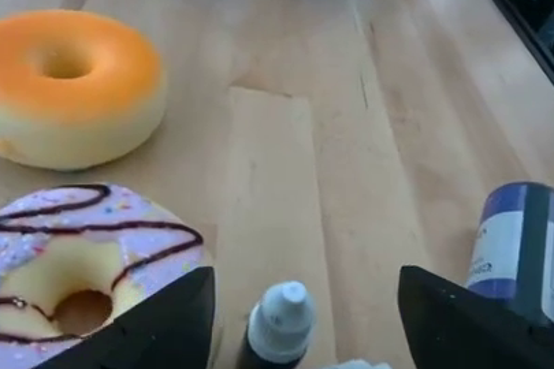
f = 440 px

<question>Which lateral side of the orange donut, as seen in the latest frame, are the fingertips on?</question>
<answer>right</answer>
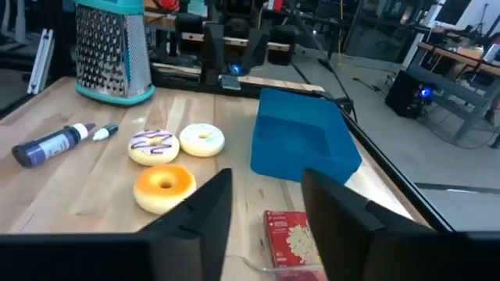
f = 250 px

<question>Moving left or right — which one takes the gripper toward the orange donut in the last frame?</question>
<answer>left</answer>
